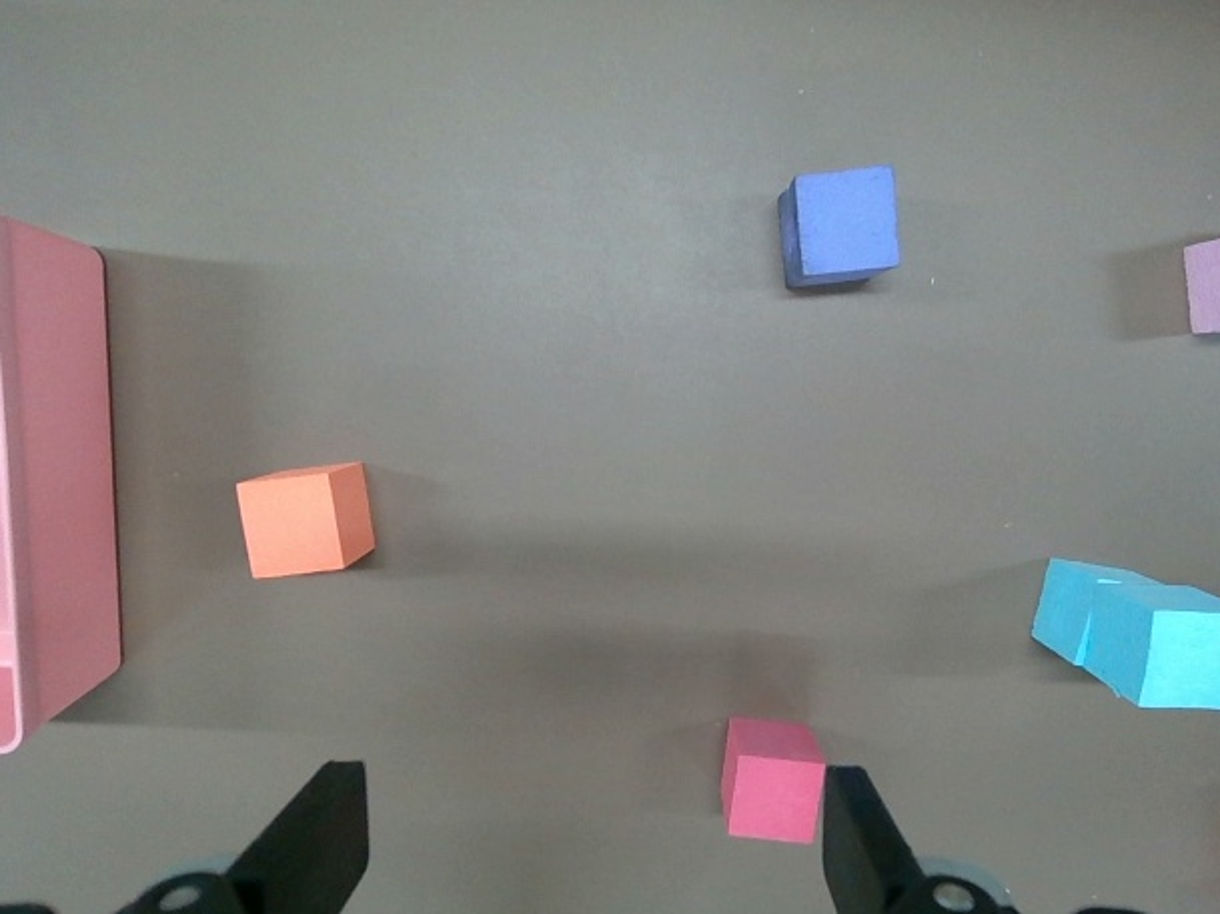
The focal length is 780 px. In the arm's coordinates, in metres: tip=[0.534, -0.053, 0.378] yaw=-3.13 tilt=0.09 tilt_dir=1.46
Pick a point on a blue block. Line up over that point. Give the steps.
Blue block: at (838, 221)
Going straight down, the gripper lands at: (638, 482)
Gap right in the image: about 0.124 m
Gap up in the image: about 0.165 m
Image right, in the arm's axes = (cos(yaw), sin(yaw)) = (cos(-3.13), sin(-3.13)) = (-1.000, -0.012)
Image up, in the arm's axes = (-sin(yaw), cos(yaw)) = (0.012, -1.000)
Move = gap right * image right + gap up * image up = 0.124 * (-1.000, -0.012) + 0.165 * (0.012, -1.000) = (-0.122, -0.166) m
Target = tip + move = (0.534, -0.053) + (-0.122, -0.166) = (0.412, -0.219) m
Length of the move = sqrt((-0.122)^2 + (-0.166)^2) = 0.206 m
Lined up before moving (within 0.02 m)? 0.206 >= 0.02, so no
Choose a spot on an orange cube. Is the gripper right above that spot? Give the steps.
Orange cube: at (305, 516)
Going straight down, the gripper lands at: (638, 482)
Gap right in the image: about -0.208 m
Gap up in the image: about -0.008 m
Image right, in the arm's axes = (cos(yaw), sin(yaw)) = (cos(-3.13), sin(-3.13)) = (-1.000, -0.012)
Image up, in the arm's axes = (-sin(yaw), cos(yaw)) = (0.012, -1.000)
Move = gap right * image right + gap up * image up = -0.208 * (-1.000, -0.012) + (-0.008) * (0.012, -1.000) = (0.208, 0.010) m
Target = tip + move = (0.534, -0.053) + (0.208, 0.010) = (0.742, -0.043) m
Length of the move = sqrt(0.208^2 + 0.010^2) = 0.208 m
Lined up (within 0.02 m)? 0.208 >= 0.02, so no
